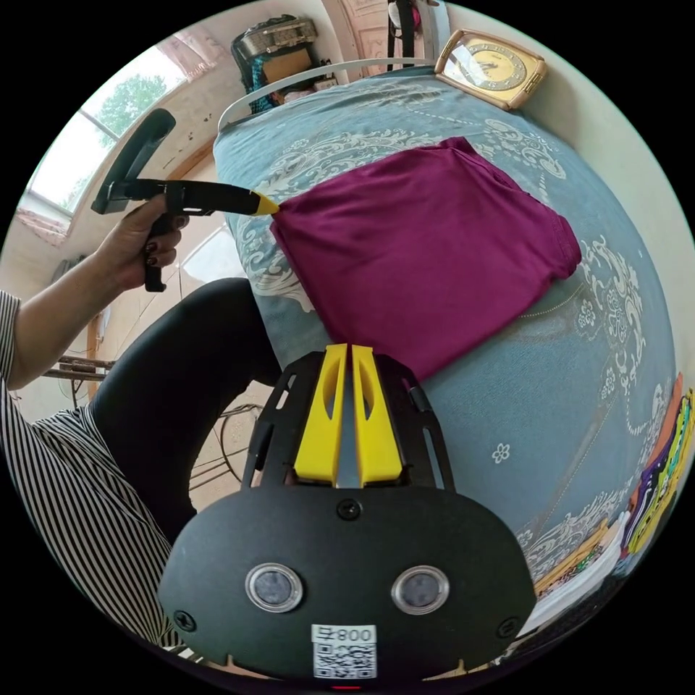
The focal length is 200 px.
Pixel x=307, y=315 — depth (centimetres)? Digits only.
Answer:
22.7
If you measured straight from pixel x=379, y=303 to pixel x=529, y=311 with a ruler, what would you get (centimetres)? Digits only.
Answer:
19.7
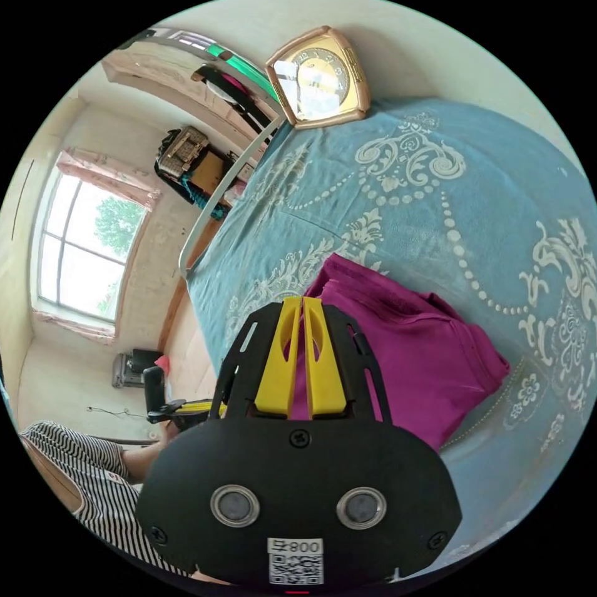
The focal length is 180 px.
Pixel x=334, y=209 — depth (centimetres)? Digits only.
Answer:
33.8
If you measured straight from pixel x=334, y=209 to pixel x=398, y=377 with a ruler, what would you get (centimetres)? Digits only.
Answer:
32.7
